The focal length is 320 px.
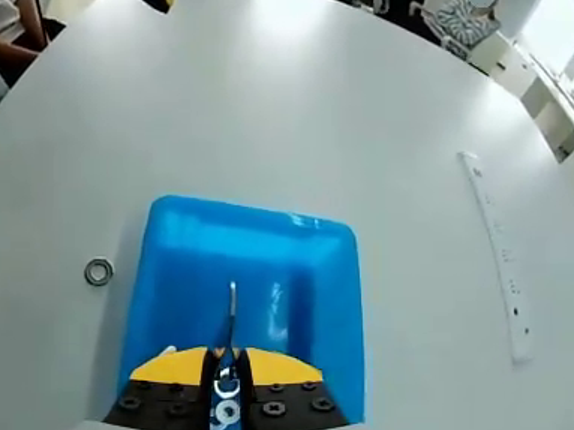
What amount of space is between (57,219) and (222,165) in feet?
0.46

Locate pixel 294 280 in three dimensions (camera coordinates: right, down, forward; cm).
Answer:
(0.6, 4.6, 22.0)

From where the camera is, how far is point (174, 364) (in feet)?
0.29

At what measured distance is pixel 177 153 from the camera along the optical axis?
0.25 meters

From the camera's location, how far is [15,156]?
0.19 metres

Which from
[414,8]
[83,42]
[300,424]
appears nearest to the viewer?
[300,424]

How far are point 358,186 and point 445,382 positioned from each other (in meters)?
0.20

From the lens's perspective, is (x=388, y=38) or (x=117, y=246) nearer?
(x=117, y=246)

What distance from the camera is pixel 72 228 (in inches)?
7.24

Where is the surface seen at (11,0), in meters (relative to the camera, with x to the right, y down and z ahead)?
(-0.704, -0.592, 0.450)

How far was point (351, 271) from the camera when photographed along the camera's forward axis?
0.606ft

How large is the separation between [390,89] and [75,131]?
41.8cm

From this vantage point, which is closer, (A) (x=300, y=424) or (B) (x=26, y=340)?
(A) (x=300, y=424)

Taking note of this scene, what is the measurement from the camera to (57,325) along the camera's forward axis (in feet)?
0.49

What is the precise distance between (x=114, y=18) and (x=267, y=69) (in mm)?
236

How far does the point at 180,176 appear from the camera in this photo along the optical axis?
0.24 metres

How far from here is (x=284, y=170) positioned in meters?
0.28
